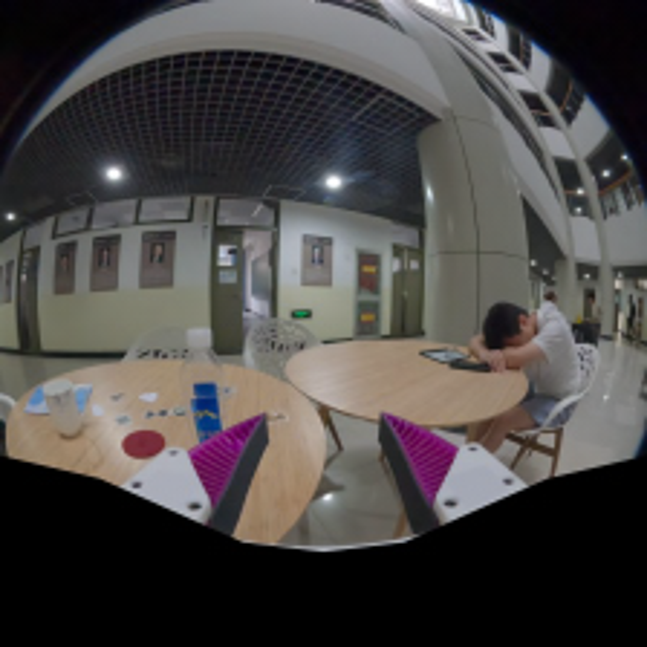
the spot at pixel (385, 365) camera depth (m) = 0.87
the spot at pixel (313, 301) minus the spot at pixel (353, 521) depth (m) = 3.48
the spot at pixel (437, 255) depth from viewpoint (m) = 1.81
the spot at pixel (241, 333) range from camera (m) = 3.95
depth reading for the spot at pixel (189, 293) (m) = 3.44
